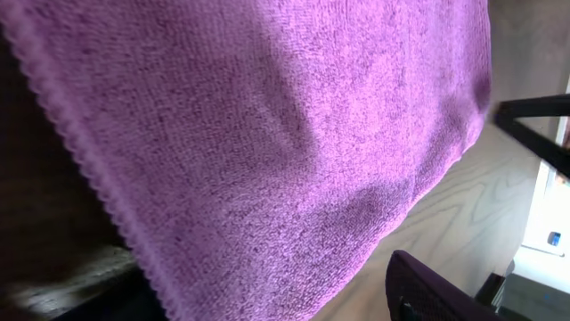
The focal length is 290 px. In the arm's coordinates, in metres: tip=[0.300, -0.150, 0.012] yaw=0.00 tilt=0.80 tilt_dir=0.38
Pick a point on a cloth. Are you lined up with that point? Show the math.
Cloth: at (266, 134)
Where the gripper would land if it went straight down: (255, 246)
Error right in the picture ≈ 0.008 m
Error up in the picture ≈ 0.041 m
Picture right, in the arm's axes = (cos(yaw), sin(yaw)) = (cos(0.00), sin(0.00)) = (1.000, 0.000)
Picture up, in the arm's axes = (-sin(yaw), cos(yaw)) = (0.000, 1.000)
Move = error right × picture right + error up × picture up = 0.008 × (1.000, 0.000) + 0.041 × (0.000, 1.000) = (0.008, 0.041) m
Target = tip + move = (0.300, -0.150) + (0.008, 0.041) = (0.308, -0.109) m
Distance to move = √(0.008² + 0.041²) = 0.042 m
Lined up (within 0.02 m)? 0.042 ≥ 0.02, so no
